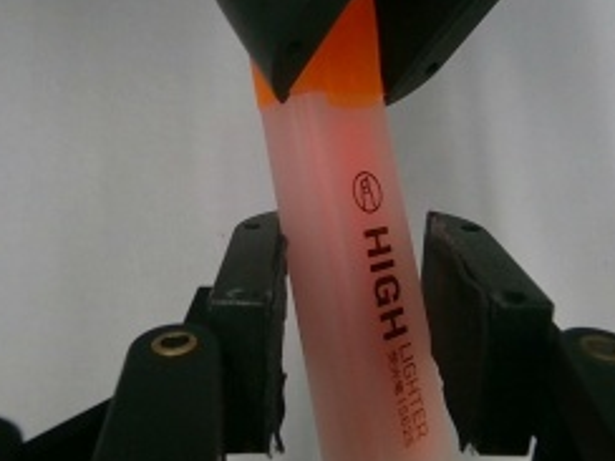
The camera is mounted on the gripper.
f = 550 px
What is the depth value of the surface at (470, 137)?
200 millimeters, roughly.

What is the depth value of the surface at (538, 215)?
204 millimeters, roughly.

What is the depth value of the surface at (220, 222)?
169 millimeters, roughly.

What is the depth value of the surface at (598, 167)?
216 millimeters, roughly.

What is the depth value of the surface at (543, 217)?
205 millimeters, roughly.

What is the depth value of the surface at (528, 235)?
202 millimeters, roughly.

